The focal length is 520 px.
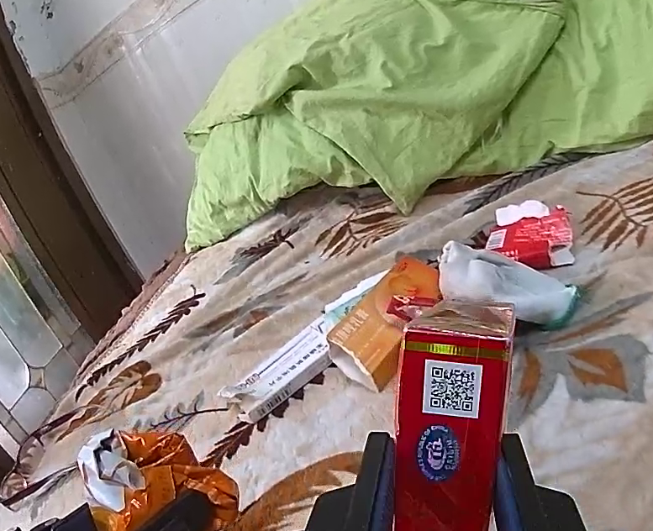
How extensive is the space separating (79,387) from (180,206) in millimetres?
679

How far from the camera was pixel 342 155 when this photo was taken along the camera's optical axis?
656 millimetres

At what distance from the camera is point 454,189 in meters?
0.631

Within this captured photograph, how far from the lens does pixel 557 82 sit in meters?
0.580

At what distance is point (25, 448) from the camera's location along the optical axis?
56.6cm

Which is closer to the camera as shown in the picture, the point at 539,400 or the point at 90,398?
the point at 539,400

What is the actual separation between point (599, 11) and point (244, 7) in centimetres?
70.7

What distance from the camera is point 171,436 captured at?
22.7 cm

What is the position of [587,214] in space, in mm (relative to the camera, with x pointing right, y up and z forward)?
(241, 52, 439)

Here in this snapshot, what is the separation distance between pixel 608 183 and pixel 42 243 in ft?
3.689

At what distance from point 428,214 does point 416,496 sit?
1.654 feet

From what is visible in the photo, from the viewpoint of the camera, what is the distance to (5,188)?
1007mm

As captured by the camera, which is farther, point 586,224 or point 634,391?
point 586,224

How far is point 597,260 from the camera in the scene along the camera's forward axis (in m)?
0.366

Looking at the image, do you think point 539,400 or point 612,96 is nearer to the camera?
point 539,400

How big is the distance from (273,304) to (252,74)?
0.392 meters

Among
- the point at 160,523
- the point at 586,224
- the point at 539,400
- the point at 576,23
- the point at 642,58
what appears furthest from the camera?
the point at 576,23

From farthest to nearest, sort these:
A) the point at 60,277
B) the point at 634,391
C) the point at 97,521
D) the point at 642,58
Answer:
the point at 60,277 > the point at 642,58 > the point at 634,391 > the point at 97,521

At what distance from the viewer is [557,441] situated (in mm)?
244

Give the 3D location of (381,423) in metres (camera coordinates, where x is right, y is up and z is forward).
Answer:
(0.035, -0.105, 0.332)

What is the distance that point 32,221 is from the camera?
1057mm

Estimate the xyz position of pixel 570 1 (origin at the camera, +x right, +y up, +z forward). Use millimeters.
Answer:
(306, 369, 577)

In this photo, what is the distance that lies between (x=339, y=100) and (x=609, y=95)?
0.342 m
